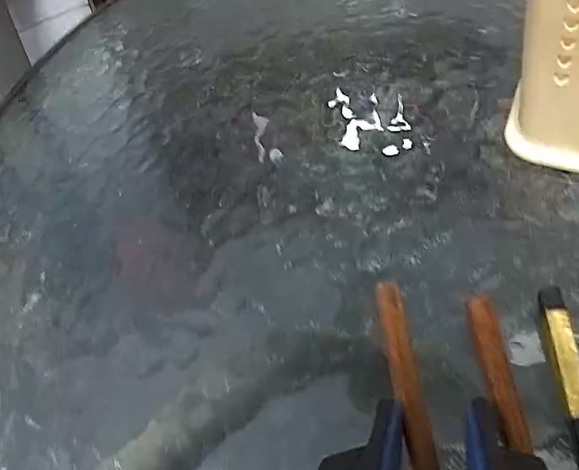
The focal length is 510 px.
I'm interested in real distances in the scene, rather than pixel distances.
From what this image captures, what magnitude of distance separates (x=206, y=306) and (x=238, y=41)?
0.179 meters

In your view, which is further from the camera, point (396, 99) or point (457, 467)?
point (396, 99)

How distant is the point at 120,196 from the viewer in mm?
217

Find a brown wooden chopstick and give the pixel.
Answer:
[411,410]

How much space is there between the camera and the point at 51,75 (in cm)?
32.9

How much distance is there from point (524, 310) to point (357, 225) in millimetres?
64

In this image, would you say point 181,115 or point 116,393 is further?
point 181,115

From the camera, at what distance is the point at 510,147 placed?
179 mm

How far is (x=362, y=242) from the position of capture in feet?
0.556

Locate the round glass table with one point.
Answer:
(189,238)

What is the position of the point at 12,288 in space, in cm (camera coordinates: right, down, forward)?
(-12.5, 1.9, 20.0)

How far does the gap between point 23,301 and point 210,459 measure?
0.114 m

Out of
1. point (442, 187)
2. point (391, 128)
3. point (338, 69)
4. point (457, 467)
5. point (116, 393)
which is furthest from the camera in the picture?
point (338, 69)

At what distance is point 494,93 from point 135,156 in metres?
0.167

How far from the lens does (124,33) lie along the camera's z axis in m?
0.340

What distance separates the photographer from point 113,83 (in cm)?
28.9

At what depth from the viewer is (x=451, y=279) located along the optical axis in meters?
0.152

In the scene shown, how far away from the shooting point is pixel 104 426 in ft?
0.488

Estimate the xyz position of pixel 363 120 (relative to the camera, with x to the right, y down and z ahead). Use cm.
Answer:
(3.0, -4.9, 21.2)
